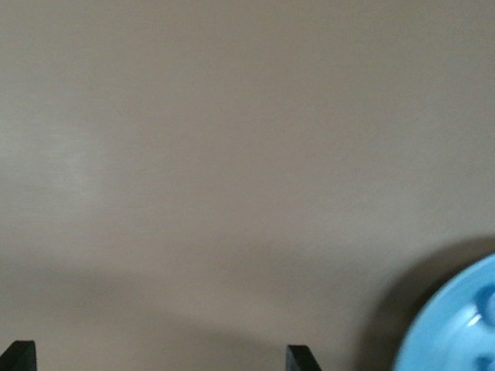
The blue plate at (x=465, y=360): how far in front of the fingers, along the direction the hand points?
Something like 9.5 cm.
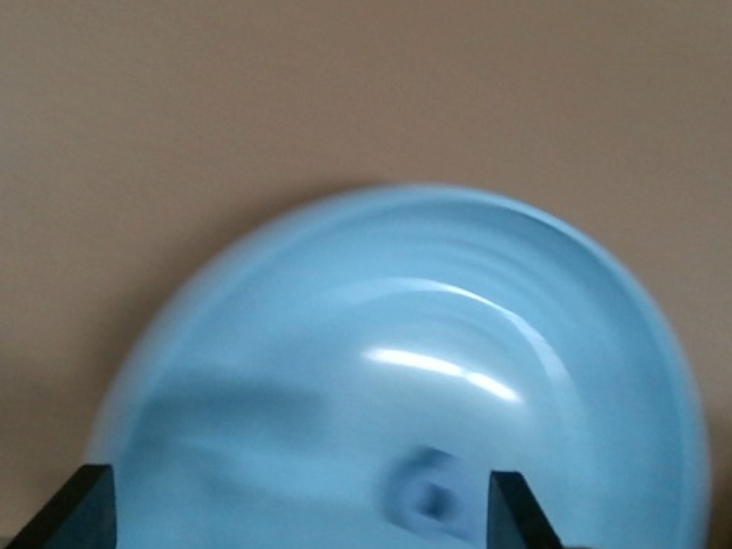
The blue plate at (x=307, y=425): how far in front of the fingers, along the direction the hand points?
Something like 3.8 cm.
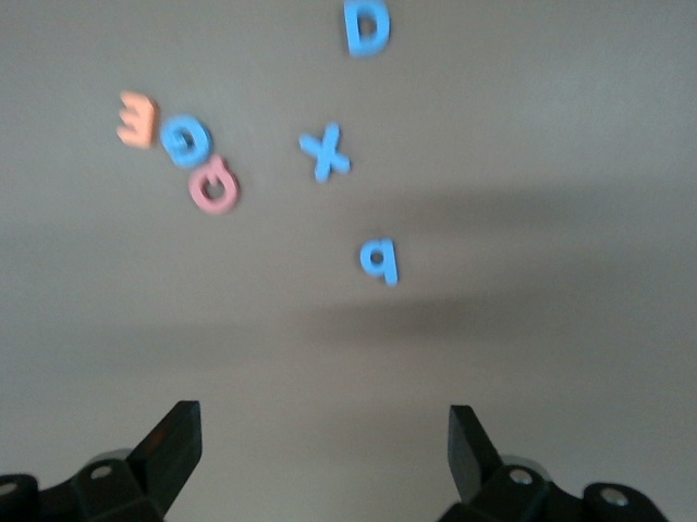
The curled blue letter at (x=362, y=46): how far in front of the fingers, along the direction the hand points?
Something like 13.0 cm.
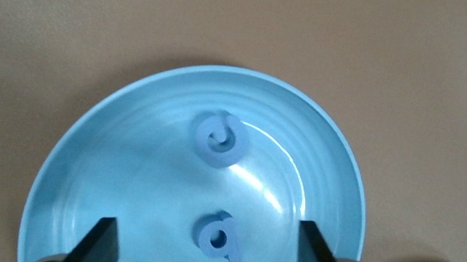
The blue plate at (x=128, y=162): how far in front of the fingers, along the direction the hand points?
Something like 2.6 cm.
